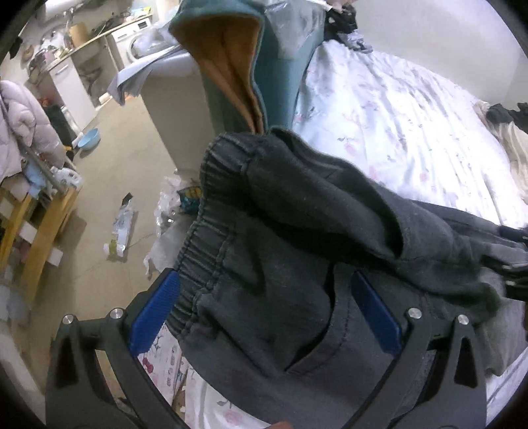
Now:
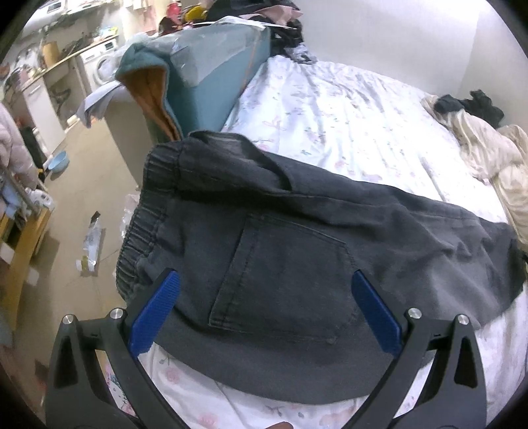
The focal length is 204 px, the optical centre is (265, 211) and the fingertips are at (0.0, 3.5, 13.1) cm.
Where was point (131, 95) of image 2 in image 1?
[192, 58]
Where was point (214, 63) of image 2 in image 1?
[305, 34]
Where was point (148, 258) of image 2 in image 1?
[212, 293]
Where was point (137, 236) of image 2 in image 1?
[194, 262]
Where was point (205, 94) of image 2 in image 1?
[295, 72]
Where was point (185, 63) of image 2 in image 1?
[284, 24]
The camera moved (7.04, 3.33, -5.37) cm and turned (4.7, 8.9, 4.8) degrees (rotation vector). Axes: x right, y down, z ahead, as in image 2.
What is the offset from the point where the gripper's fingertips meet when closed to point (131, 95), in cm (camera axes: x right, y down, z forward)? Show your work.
Same point in image 1: (192, 58)
Lens distortion: too large to triangulate
Estimated depth ≈ 16.3 cm
Right of the camera ≈ -15.0 cm
Down from the camera ≈ -13.1 cm
Offset = (right, down, depth) - fingertips = (-15.0, -13.1, 16.3) - (0.0, 3.5, 13.1) = (-15.0, -16.6, 3.2) cm
Would the fingertips close on that exact spot? no
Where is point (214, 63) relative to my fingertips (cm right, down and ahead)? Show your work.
Same point in image 1: (305, 34)
Lens distortion: too large to triangulate
Estimated depth ≈ 22.2 cm
Right of the camera ≈ -7.1 cm
Down from the camera ≈ -20.7 cm
Offset = (right, down, depth) - fingertips = (-7.1, -20.7, 22.2) - (0.0, 3.5, 13.1) = (-7.1, -24.2, 9.1) cm
Would the fingertips close on that exact spot? no
